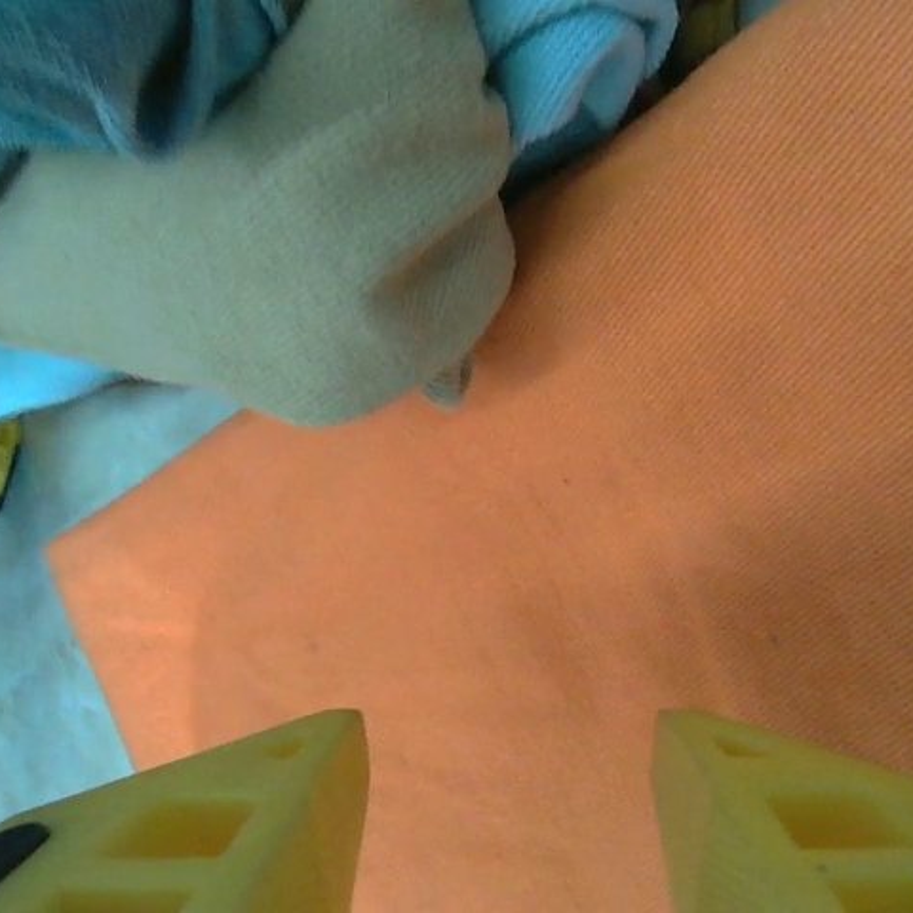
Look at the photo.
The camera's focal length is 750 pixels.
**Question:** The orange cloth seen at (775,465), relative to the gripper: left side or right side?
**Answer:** I'm going with right.

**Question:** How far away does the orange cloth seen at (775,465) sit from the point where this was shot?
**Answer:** Estimated at 13.7 cm.

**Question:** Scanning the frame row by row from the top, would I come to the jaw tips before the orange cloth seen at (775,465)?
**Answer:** No.

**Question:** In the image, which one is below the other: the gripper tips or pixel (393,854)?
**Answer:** In the image, pixel (393,854) is below the gripper tips.

